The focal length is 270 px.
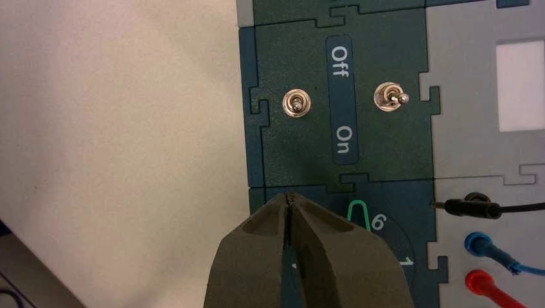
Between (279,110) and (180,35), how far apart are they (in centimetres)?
15.6

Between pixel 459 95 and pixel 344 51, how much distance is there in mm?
70

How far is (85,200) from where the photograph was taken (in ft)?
0.898

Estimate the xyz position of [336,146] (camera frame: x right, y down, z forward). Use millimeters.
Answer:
(39, -3, 162)

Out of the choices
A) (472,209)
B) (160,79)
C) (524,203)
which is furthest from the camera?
(160,79)

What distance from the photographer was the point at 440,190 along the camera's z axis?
0.156 m

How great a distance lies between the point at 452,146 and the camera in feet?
0.510

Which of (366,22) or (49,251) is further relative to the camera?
(49,251)

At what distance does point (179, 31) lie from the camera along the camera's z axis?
0.258 meters

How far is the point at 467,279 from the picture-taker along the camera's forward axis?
15.5 centimetres

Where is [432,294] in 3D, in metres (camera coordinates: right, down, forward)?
(0.094, 0.084, 0.159)

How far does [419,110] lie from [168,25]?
9.13 inches

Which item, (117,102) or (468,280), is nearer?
(468,280)

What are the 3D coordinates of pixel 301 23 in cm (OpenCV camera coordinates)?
(1.8, -7.7, 16.3)

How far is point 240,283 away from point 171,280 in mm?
235

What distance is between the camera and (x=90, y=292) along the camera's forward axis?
0.906 feet

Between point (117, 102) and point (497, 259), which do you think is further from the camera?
point (117, 102)

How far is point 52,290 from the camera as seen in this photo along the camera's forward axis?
0.281 metres

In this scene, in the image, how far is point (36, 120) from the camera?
277mm

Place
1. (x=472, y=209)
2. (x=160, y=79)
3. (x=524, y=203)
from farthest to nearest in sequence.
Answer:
(x=160, y=79) → (x=524, y=203) → (x=472, y=209)

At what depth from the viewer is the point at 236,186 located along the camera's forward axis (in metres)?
0.257

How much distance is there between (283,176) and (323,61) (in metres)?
0.073

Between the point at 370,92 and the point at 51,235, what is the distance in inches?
13.06
